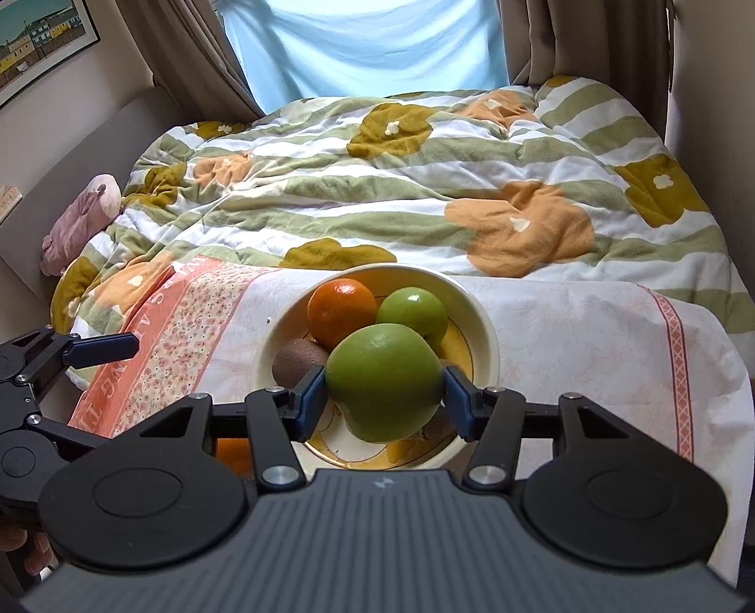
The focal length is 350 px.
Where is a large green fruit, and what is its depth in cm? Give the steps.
Location: (383, 375)
Opposite edges: (339, 406), (434, 355)
Apparent span = √((434 − 339)² + (406 − 355)²) = 108 px
Actual span ≈ 4.0 cm
Distance = focal length × actual span ÷ apparent span = 350 × 4.0 ÷ 108 = 13.0 cm
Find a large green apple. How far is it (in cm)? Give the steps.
Location: (413, 307)
Opposite edges: (385, 298), (446, 328)
Apparent span = √((446 − 385)² + (328 − 298)²) = 68 px
Actual span ≈ 5.3 cm
Distance = focal length × actual span ÷ apparent span = 350 × 5.3 ÷ 68 = 27.3 cm
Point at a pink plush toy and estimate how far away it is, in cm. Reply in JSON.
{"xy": [95, 207], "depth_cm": 85.3}
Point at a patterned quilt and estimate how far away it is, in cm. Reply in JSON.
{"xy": [551, 181], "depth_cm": 64.2}
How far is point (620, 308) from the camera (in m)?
0.269
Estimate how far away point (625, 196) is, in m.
0.579
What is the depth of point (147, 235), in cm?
91.3
